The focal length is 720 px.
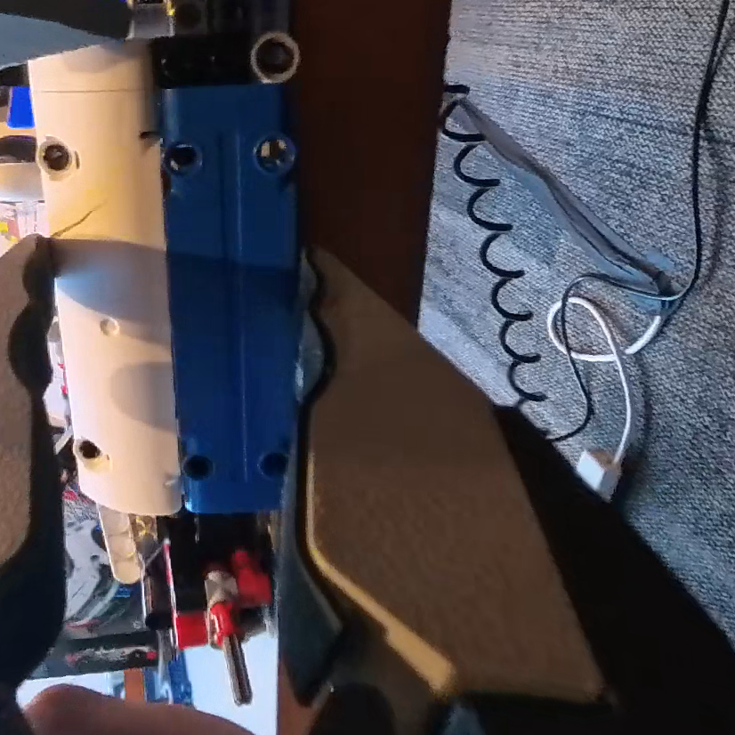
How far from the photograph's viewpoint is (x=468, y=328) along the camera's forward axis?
61.66 inches

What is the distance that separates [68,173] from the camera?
118 millimetres

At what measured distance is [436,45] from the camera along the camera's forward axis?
14.3 centimetres

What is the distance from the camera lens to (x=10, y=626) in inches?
2.58

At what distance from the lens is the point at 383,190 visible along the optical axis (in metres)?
0.153

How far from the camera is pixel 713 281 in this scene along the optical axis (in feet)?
3.283
